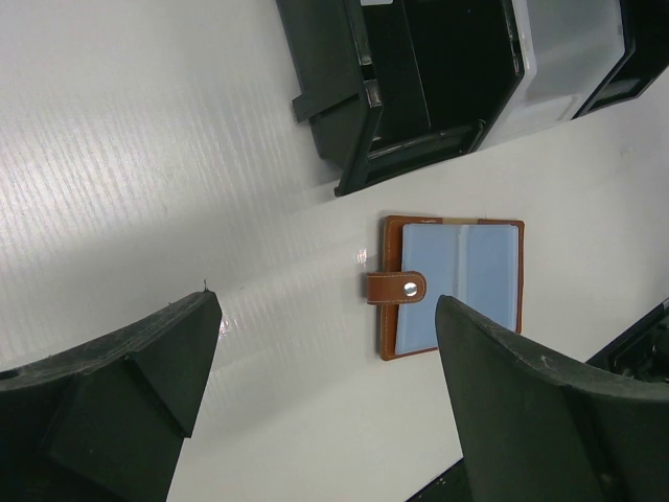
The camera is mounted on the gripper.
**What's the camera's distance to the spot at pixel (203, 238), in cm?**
approx. 23.3 centimetres

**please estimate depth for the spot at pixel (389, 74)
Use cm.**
approx. 28.4 centimetres

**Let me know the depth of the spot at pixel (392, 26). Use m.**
approx. 0.283 metres

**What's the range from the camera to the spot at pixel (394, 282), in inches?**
approx. 10.7 inches

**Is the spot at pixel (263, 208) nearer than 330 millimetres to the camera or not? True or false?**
true

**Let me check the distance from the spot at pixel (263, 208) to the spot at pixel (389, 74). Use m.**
approx. 0.131 metres

